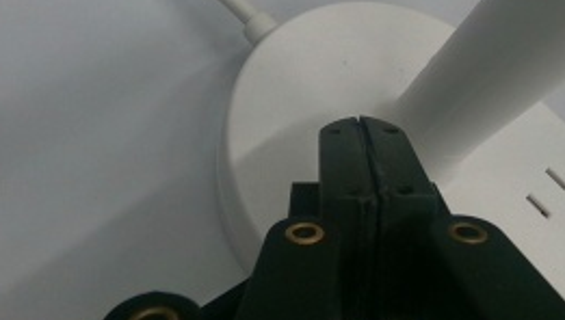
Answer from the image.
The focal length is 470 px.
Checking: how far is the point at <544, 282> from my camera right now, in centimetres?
6.0 centimetres
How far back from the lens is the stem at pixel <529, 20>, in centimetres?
7.2 centimetres
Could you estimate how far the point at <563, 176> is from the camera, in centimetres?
13.3 centimetres
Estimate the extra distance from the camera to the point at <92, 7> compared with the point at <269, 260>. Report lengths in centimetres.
9.0 centimetres
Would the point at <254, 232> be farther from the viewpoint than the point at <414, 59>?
nope
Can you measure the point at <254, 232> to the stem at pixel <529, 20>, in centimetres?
7.2 centimetres
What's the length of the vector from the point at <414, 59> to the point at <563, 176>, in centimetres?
5.6 centimetres
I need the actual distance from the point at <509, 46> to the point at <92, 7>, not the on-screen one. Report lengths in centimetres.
13.3 centimetres
